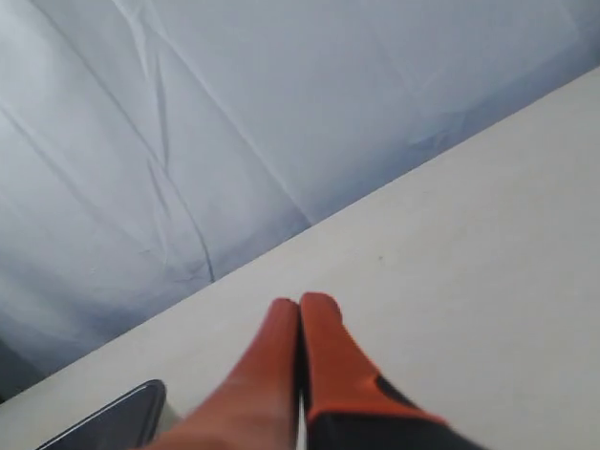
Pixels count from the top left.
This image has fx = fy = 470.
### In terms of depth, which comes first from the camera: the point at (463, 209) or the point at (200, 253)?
The point at (463, 209) is in front.

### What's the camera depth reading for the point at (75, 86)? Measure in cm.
Roughly 66.2 cm from the viewpoint.

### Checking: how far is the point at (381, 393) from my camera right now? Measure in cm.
Approximately 7.6 cm.

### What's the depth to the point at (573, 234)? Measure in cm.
39.0 cm, roughly.

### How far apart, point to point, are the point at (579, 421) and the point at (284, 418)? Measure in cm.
I get 27.5 cm.

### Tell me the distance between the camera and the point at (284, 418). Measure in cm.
It's about 6.9 cm away.

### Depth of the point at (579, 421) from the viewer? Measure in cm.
Roughly 27.6 cm from the viewpoint.

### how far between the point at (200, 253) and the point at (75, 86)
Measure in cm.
Approximately 31.9 cm.

